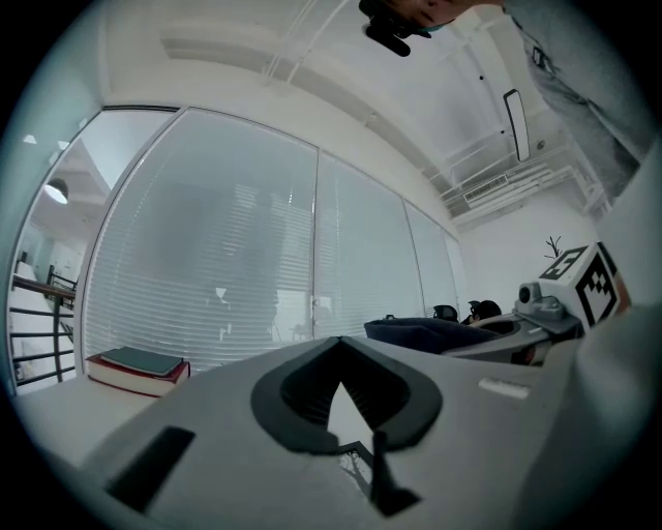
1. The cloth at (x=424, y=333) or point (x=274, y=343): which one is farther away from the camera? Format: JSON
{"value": "point (x=274, y=343)"}
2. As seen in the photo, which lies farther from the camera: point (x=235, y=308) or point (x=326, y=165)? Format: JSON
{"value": "point (x=326, y=165)"}
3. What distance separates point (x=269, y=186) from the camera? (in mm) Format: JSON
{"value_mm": 813}
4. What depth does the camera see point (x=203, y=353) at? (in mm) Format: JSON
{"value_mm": 450}
